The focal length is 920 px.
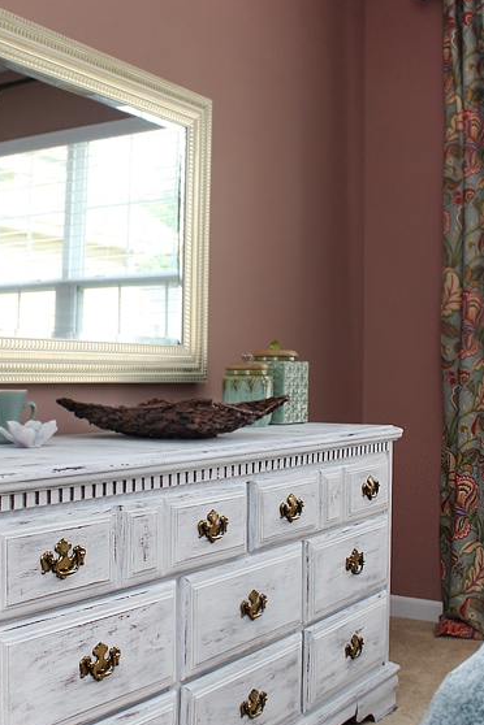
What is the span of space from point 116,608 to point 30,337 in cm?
79

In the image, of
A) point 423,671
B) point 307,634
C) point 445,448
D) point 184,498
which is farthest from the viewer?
point 445,448

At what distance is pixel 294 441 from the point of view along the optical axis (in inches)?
83.7

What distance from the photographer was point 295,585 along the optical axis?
85.2 inches

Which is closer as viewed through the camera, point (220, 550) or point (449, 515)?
point (220, 550)

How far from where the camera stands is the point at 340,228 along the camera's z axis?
3660 mm

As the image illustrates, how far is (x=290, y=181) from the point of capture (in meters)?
3.31

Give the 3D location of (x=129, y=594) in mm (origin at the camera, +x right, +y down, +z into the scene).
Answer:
(-205, 423, 1647)

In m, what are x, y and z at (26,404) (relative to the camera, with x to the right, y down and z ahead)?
(-0.49, 0.10, 2.06)

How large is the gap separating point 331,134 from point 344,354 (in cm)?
85

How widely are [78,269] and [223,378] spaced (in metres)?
0.66

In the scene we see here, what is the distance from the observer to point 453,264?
3508 mm

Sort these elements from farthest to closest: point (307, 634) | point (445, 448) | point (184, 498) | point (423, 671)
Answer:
1. point (445, 448)
2. point (423, 671)
3. point (307, 634)
4. point (184, 498)

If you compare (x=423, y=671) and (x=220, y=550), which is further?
(x=423, y=671)

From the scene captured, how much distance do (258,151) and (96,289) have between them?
102 centimetres

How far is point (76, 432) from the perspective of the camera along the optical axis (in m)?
2.30

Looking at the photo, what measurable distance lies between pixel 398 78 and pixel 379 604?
221 centimetres

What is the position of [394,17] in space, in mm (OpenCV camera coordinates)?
(614, -1390, 3800)

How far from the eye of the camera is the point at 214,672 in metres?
1.87

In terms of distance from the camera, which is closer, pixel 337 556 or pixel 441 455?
pixel 337 556

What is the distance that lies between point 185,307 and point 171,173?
1.25 ft

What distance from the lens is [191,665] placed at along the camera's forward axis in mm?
1799

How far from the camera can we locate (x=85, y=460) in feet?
5.15
